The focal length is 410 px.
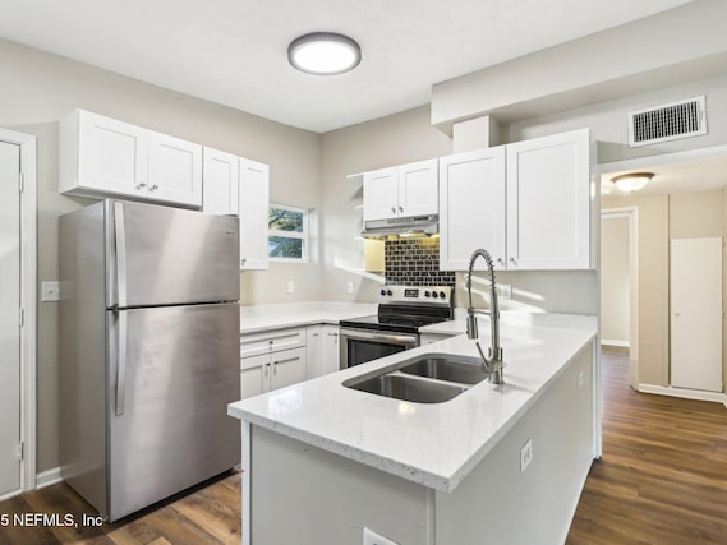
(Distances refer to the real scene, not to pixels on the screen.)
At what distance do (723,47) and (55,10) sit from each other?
3.66m

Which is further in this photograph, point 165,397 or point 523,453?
point 165,397

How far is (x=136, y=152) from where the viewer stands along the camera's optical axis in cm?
276

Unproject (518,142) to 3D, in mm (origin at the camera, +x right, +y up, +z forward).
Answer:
(1153, 970, 3047)

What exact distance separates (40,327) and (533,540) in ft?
9.68

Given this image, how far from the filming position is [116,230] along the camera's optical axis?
6.96 feet

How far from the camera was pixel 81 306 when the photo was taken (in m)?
2.38

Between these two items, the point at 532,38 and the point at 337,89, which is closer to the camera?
the point at 532,38

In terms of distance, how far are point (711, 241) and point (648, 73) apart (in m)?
2.96

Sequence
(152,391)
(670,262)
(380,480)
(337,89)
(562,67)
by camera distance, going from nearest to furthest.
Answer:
(380,480), (152,391), (562,67), (337,89), (670,262)

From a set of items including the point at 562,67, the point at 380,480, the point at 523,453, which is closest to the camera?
the point at 380,480

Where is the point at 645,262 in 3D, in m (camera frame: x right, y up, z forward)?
(3.30, 0.12, 4.75)

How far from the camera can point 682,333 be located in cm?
454

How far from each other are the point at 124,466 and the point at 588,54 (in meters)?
3.62

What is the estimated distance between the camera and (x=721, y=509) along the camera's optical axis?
2.23m

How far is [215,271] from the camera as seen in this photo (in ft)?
8.51

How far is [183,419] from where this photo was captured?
7.89ft

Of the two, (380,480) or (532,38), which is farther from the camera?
(532,38)

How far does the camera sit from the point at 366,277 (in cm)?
415

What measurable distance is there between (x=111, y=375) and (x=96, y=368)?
0.19 metres

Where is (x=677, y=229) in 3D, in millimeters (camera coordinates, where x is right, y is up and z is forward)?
(3560, 491, 4598)

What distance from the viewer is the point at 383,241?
396cm

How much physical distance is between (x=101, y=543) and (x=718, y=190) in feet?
20.1
